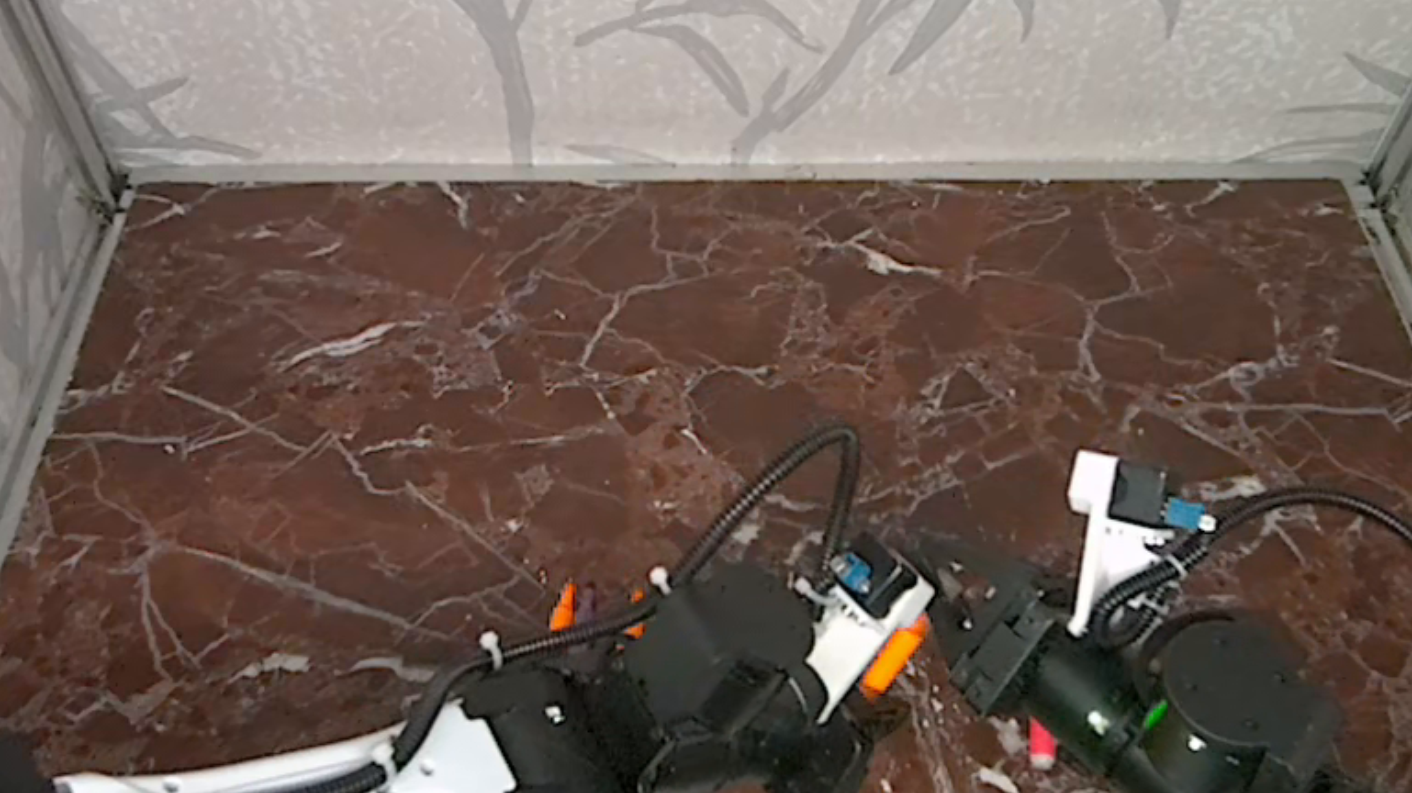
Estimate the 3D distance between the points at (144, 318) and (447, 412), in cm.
28.3
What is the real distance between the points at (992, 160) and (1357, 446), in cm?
40.9
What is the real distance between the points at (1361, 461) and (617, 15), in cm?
69.5
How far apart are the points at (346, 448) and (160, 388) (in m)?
0.169
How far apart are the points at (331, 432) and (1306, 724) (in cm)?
73.7
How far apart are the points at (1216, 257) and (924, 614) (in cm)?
61.7
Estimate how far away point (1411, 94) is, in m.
1.207
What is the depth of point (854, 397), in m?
1.087
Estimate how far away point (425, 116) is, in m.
1.237
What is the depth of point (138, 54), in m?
1.170
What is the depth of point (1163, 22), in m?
1.166
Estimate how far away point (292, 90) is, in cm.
121.0
